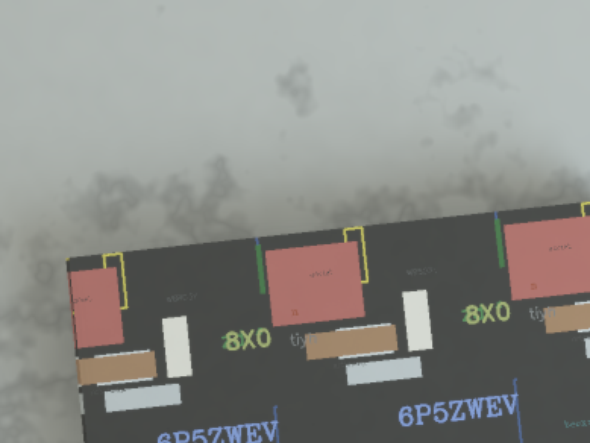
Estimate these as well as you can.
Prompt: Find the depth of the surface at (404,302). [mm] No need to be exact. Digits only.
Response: 214

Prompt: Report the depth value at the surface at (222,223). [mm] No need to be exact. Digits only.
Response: 231

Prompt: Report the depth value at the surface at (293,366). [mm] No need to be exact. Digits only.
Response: 215

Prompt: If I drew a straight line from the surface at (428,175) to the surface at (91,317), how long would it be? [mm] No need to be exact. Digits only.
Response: 86

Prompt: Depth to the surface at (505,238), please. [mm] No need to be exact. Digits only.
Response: 214

